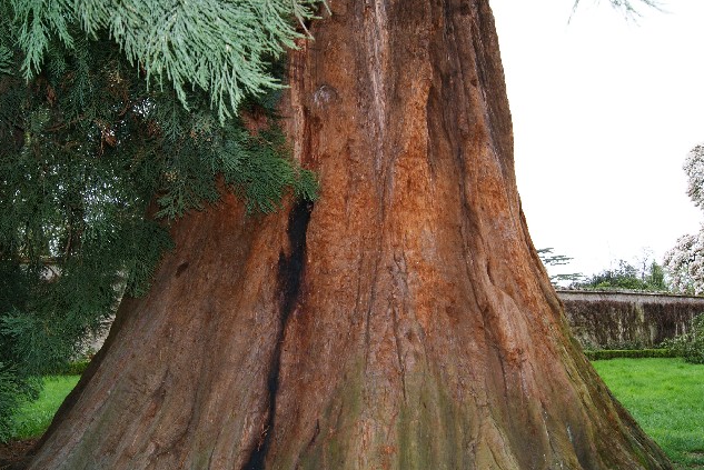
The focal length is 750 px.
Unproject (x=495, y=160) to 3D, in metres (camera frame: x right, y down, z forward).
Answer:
(0.99, -0.51, 5.20)

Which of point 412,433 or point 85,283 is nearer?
point 412,433

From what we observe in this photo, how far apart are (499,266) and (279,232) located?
4.86 feet

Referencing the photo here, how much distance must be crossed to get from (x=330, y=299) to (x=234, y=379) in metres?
0.79

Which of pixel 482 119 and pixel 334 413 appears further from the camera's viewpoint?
pixel 482 119

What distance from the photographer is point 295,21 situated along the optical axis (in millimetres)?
4271

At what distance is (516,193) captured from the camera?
564 centimetres

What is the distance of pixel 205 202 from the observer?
17.6ft

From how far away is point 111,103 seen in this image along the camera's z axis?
4.81m

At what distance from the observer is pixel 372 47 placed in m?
4.97

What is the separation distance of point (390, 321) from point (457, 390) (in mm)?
575

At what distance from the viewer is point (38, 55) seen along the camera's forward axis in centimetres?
332

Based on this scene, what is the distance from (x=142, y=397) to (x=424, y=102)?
8.79 feet

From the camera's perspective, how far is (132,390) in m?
4.89

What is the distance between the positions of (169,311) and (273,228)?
3.05 feet

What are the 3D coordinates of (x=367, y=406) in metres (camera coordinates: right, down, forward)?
(0.09, 0.99, 4.30)

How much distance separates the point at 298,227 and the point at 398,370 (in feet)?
3.88

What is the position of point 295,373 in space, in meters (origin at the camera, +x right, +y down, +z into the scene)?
(-0.35, 0.86, 4.63)

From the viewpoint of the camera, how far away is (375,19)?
197 inches

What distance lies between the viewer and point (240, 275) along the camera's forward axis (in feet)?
16.5
